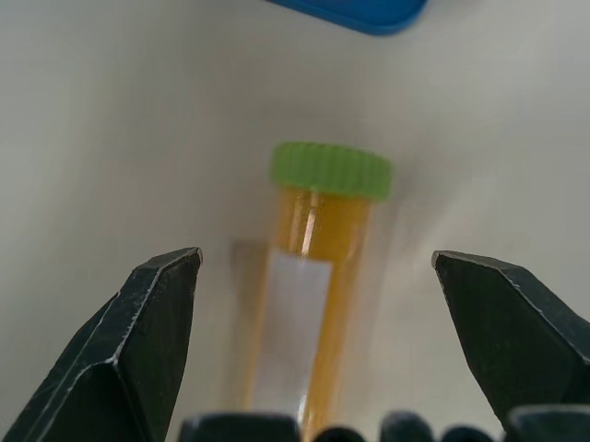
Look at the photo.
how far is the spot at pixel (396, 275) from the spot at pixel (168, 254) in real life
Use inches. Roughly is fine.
3 in
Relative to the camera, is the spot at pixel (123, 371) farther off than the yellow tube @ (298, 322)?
no
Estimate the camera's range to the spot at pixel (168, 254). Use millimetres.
89 mm
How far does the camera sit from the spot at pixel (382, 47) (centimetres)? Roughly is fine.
12 cm
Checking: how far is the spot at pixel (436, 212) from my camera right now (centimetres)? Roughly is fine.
12 cm
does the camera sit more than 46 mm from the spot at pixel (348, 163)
yes
